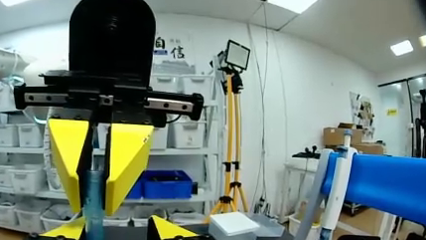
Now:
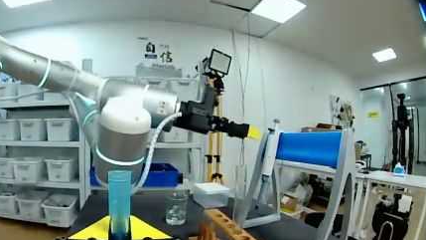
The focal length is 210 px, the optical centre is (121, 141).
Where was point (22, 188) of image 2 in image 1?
[23, 198]
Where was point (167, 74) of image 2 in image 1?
[179, 70]
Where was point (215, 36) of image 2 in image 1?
[230, 29]
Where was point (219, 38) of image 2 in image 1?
[235, 31]
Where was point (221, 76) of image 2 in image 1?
[239, 71]
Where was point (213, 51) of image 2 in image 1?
[230, 42]
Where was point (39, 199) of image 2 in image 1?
[39, 211]
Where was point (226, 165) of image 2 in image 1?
[246, 173]
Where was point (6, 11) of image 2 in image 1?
[3, 10]
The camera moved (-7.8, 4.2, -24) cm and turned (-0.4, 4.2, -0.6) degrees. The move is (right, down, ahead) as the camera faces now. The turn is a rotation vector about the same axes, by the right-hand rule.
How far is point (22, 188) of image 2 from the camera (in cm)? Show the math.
Same point in image 1: (23, 198)
Lens distortion: too large to triangulate
Estimated depth ≈ 236.8 cm
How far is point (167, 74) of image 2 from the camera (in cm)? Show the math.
Same point in image 1: (179, 70)
Lens distortion: too large to triangulate
Estimated depth ≈ 252.6 cm
